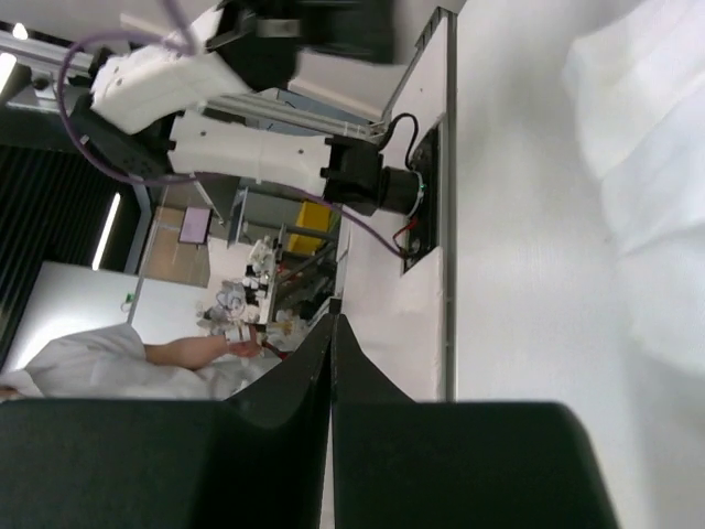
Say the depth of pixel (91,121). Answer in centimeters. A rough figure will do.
44 cm.
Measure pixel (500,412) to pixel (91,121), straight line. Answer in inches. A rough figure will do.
Somewhere around 21 in.
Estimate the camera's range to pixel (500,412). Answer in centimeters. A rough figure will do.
Somewhere near 3 cm.
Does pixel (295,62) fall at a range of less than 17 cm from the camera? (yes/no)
no
